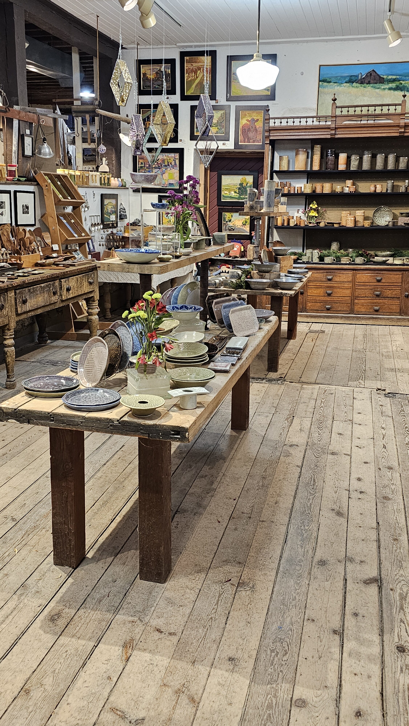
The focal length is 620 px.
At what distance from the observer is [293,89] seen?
29.3ft

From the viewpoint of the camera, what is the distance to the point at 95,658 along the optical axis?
215 centimetres

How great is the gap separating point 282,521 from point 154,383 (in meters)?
1.05

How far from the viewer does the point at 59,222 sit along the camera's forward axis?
7.16 meters

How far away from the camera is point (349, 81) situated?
8.71 metres

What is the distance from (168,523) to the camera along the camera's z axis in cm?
257

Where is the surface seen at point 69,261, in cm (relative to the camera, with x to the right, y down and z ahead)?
(-141, -106, 645)

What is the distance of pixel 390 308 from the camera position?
8578mm

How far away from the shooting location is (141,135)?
16.7ft

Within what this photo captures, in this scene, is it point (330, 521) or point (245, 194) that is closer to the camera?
point (330, 521)

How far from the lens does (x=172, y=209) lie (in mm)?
4457

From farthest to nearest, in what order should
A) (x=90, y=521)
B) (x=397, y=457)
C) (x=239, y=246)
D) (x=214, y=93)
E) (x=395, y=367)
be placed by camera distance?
1. (x=214, y=93)
2. (x=239, y=246)
3. (x=395, y=367)
4. (x=397, y=457)
5. (x=90, y=521)

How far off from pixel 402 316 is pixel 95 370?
6.64 metres

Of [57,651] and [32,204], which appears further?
[32,204]

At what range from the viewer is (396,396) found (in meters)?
5.25

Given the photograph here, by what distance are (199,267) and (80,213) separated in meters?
3.10

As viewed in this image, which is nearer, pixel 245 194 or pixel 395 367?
pixel 395 367

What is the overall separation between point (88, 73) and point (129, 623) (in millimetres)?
9210

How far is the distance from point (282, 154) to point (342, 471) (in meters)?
6.61

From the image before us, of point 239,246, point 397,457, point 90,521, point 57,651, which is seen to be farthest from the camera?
point 239,246

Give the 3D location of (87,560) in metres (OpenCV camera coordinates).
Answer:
(-0.52, 0.88, 2.75)

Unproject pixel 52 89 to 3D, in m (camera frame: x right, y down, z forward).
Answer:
(-2.66, -4.80, 10.83)

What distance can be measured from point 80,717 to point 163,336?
5.36 feet
